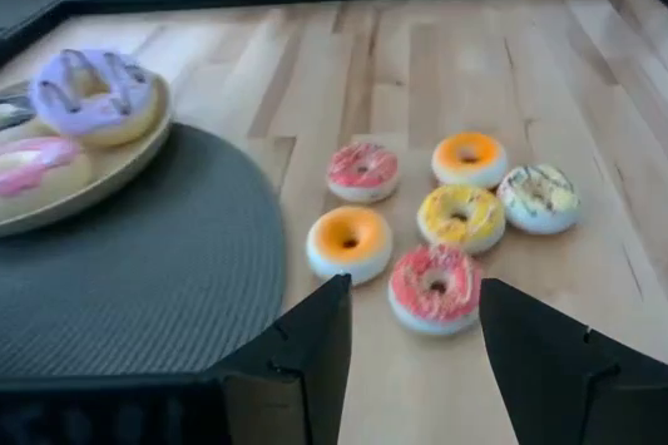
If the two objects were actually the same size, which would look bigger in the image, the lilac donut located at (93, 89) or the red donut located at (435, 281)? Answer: the red donut
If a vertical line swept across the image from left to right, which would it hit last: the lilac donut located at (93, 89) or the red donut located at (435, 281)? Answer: the red donut
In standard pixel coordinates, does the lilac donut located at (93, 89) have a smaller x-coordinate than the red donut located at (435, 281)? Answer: yes
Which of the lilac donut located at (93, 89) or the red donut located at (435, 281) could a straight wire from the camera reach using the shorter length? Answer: the red donut
